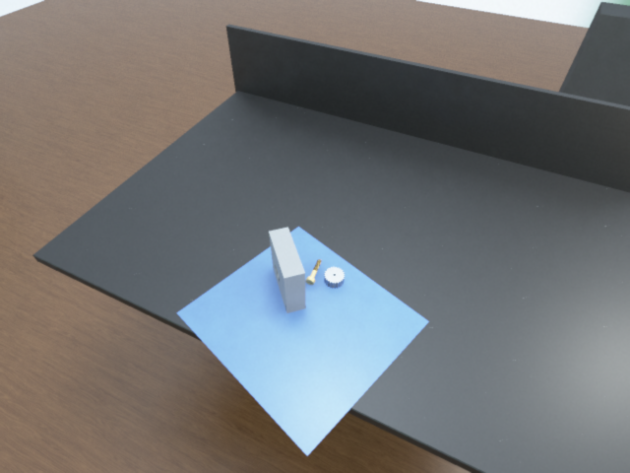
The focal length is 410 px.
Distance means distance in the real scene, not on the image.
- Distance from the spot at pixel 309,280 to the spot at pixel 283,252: 0.127 m
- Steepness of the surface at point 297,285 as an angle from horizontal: 90°
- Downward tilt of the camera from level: 47°
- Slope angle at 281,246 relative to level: 1°
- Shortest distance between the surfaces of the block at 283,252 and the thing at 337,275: 0.064 m
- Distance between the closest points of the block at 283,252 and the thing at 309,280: 0.019 m
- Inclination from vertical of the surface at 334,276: 89°
